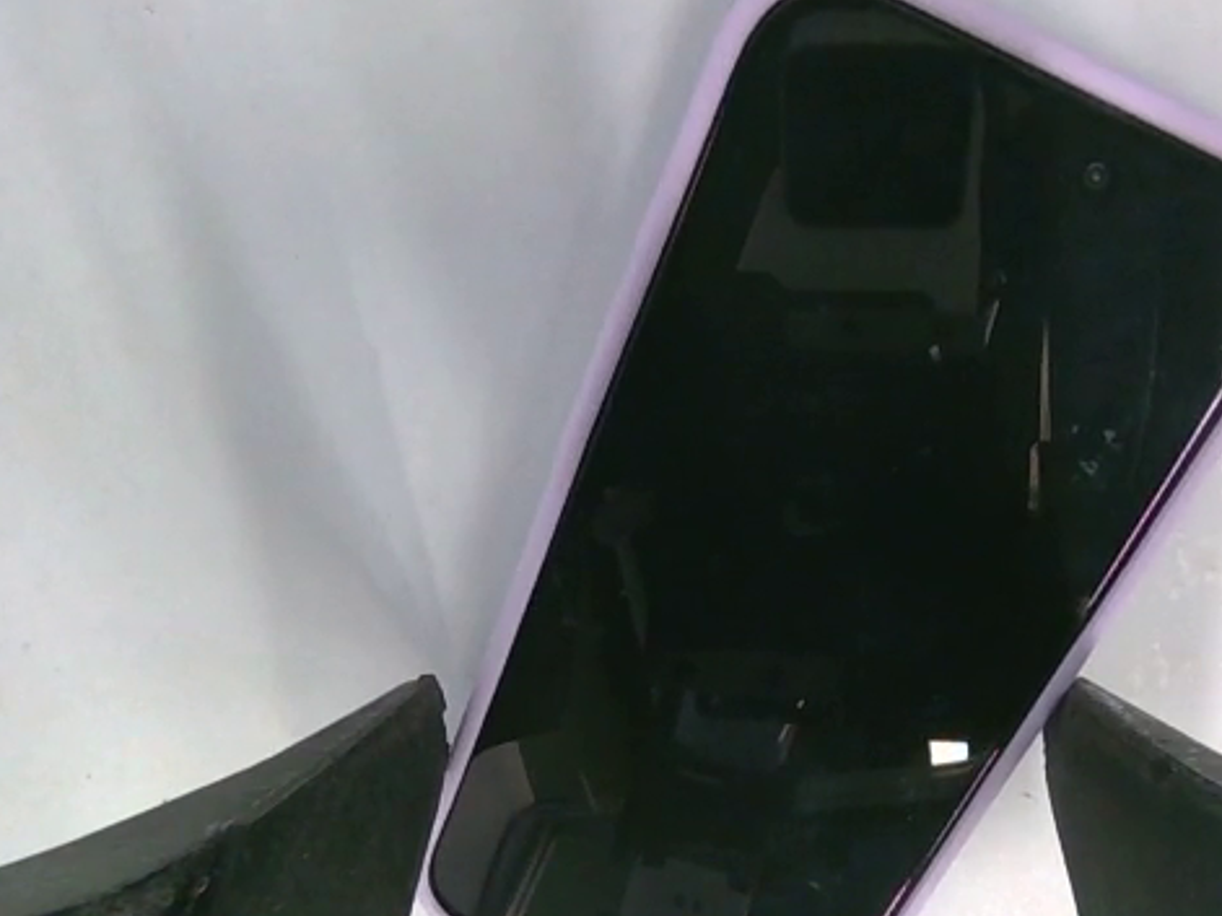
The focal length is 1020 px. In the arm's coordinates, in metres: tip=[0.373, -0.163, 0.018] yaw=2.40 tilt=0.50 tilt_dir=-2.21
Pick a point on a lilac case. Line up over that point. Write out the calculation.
Lilac case: pixel (1018, 37)
Going straight down, the gripper lands at: (741, 699)
Offset right in the image: about 0.031 m
Offset up in the image: about 0.086 m
Image right, in the arm's axes = (cos(yaw), sin(yaw)) = (cos(2.40), sin(2.40)) = (-0.737, 0.675)
Image up, in the arm's axes = (-sin(yaw), cos(yaw)) = (-0.675, -0.737)
Move = offset right * image right + offset up * image up = 0.031 * (-0.737, 0.675) + 0.086 * (-0.675, -0.737) = (-0.081, -0.042) m
Target = tip + move = (0.373, -0.163) + (-0.081, -0.042) = (0.292, -0.205) m
Length of the move = sqrt((-0.081)^2 + (-0.042)^2) = 0.091 m
Already lined up (within 0.02 m)? 0.091 >= 0.02, so no
